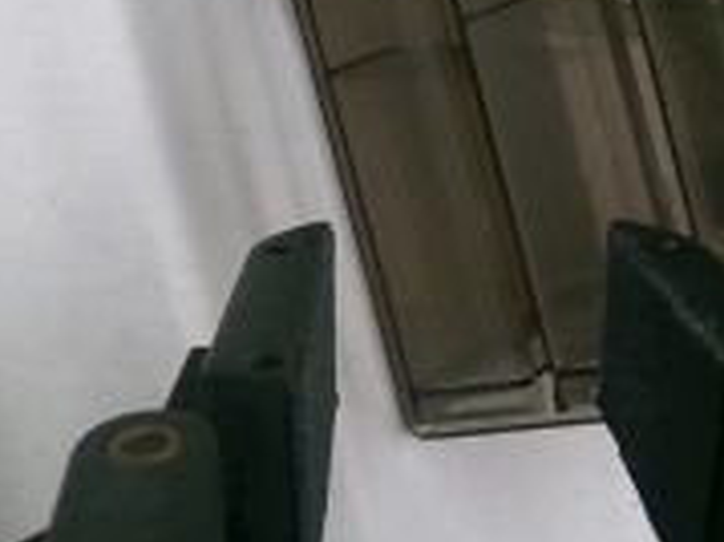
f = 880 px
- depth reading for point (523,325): 17.4 centimeters.
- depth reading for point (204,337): 15.5 centimeters.
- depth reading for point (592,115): 15.9 centimeters.
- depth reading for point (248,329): 7.9 centimeters.
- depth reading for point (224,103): 16.8 centimeters.
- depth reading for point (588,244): 16.5 centimeters.
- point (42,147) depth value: 13.5 centimeters.
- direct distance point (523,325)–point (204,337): 6.3 centimeters.
